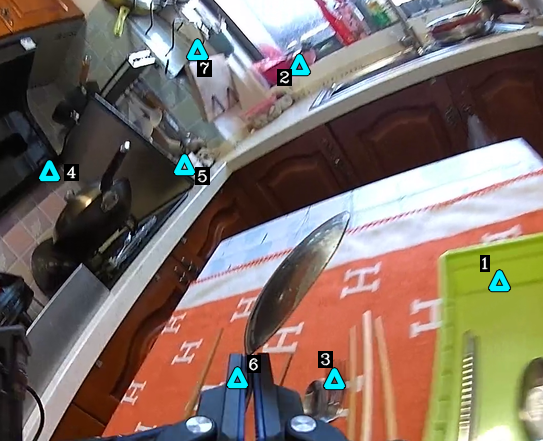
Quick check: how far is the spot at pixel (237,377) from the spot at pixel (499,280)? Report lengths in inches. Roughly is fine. 10 inches
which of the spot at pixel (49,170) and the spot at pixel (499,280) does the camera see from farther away The spot at pixel (49,170)
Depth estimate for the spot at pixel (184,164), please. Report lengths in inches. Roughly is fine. 39 inches
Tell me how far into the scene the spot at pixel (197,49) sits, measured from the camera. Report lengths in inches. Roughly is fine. 46 inches
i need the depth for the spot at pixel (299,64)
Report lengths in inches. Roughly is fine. 51 inches
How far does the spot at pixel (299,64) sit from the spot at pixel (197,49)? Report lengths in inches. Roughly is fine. 18 inches
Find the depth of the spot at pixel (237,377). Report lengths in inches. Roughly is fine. 4 inches
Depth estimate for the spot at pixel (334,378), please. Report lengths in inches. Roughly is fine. 10 inches
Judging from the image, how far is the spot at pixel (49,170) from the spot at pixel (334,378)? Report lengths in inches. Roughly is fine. 49 inches
